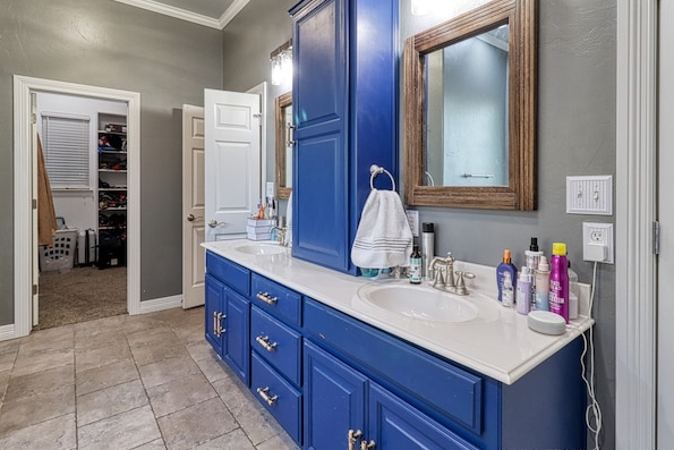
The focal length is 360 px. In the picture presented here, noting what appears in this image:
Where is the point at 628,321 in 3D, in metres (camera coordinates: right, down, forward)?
(0.84, 0.28, 1.02)

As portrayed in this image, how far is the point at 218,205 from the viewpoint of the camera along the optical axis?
3.12 meters

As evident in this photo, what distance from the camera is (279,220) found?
280 centimetres

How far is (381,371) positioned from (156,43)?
380cm

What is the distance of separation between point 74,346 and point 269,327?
2054 millimetres

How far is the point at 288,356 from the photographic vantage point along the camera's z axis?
1.58 m

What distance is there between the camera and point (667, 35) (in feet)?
3.18

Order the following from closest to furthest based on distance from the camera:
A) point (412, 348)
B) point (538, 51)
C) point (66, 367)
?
point (412, 348) → point (538, 51) → point (66, 367)

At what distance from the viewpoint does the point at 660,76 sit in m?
0.98

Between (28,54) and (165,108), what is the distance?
1050mm

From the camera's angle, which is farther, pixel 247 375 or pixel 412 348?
pixel 247 375

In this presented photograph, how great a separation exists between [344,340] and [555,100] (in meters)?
1.07

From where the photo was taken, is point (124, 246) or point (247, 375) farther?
point (124, 246)

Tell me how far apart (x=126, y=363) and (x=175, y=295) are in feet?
4.08

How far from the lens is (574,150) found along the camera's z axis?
113 centimetres

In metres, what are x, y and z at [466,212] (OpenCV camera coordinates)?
(0.53, -0.05, 1.45)

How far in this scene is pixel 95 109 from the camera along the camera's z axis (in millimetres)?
5884

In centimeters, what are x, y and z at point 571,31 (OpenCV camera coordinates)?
(75, -62, 113)

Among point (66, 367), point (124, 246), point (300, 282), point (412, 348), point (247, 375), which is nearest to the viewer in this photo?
point (412, 348)

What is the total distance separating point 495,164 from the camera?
1.36 m

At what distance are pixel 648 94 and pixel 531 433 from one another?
97 centimetres

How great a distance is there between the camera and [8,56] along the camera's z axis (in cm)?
289

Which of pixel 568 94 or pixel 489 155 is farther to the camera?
pixel 489 155
